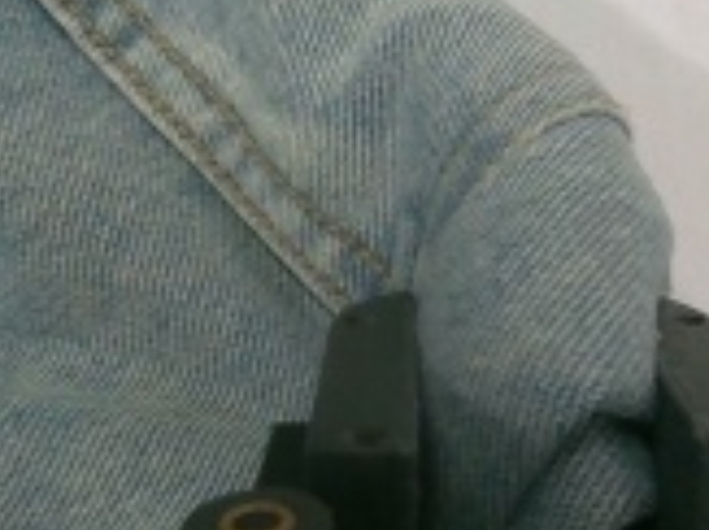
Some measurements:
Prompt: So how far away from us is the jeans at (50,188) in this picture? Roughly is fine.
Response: The estimated depth of the jeans at (50,188) from the camera is 123 millimetres.

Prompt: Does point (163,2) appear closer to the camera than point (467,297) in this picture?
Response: no

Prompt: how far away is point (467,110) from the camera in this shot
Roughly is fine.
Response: Point (467,110) has a depth from the camera of 99 millimetres.

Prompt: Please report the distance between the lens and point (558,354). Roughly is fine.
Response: The image puts point (558,354) at a depth of 83 millimetres.

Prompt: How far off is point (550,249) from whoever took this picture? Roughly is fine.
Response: The depth of point (550,249) is 88 millimetres.

